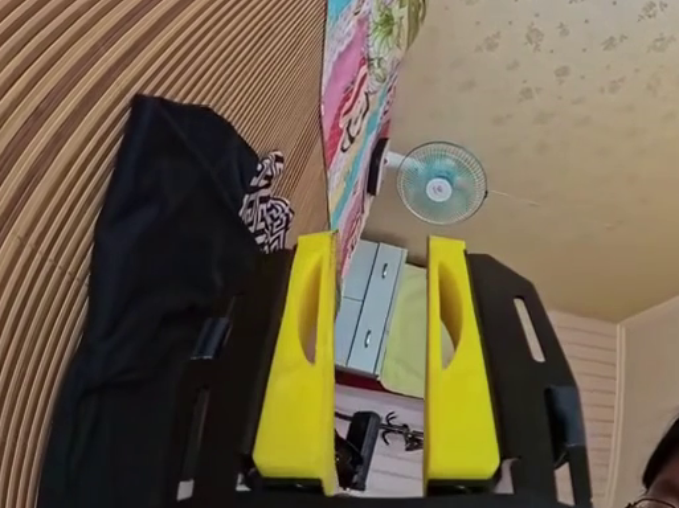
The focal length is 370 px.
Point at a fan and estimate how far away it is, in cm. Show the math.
Position in the image: (441, 181)
Endpoints: (398, 190), (484, 176)
Apparent size = sqrt((484 - 398)^2 + (190 - 176)^2) = 87 px
Physical size: about 34.9 cm
Distance = focal length * physical size / apparent size = 370 * 34.9 / 87 = 148.4 cm
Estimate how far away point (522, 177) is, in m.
1.742
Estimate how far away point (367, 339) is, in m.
2.231
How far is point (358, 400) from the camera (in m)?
2.430
